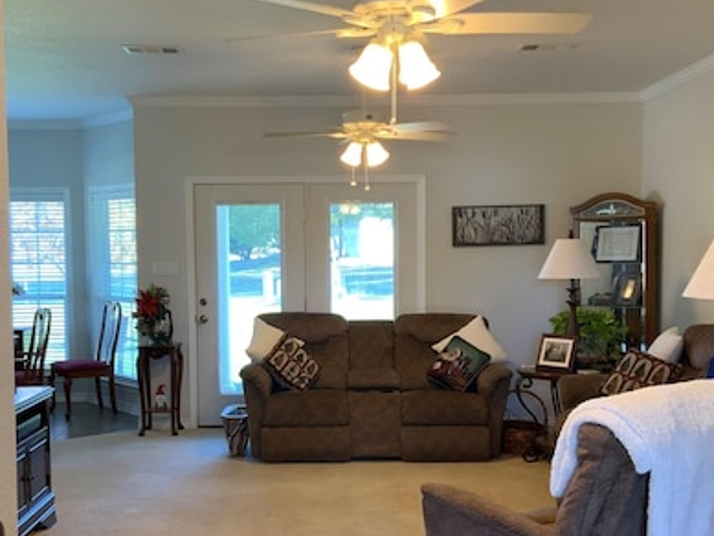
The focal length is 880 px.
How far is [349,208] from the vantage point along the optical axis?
721 cm

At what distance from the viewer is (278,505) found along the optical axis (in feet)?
16.4

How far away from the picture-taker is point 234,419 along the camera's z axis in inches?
244

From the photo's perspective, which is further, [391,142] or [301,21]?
[391,142]

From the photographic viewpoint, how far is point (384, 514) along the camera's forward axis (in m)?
4.81

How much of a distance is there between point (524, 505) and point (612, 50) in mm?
2824

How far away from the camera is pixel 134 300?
735 cm

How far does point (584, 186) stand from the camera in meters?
7.19

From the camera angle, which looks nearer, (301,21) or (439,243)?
(301,21)

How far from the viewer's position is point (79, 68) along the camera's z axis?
5960mm

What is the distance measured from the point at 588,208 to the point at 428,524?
4448 millimetres

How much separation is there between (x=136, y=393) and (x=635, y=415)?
618cm

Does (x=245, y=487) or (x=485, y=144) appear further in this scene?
(x=485, y=144)

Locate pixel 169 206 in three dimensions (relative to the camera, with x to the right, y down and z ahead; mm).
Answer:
(-1523, -496, 7151)

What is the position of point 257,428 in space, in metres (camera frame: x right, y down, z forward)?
(-0.68, 1.11, 6.00)

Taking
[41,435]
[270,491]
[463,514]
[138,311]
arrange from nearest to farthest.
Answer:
[463,514] < [41,435] < [270,491] < [138,311]

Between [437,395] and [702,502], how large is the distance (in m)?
3.51

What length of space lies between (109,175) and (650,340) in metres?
4.95

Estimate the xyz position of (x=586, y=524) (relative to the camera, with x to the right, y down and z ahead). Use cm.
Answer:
(67, 75, 256)

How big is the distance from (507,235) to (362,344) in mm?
1529

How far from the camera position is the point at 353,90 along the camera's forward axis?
6847 mm

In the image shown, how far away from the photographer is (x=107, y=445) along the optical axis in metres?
6.49

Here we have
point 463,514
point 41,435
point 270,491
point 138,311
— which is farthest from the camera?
point 138,311
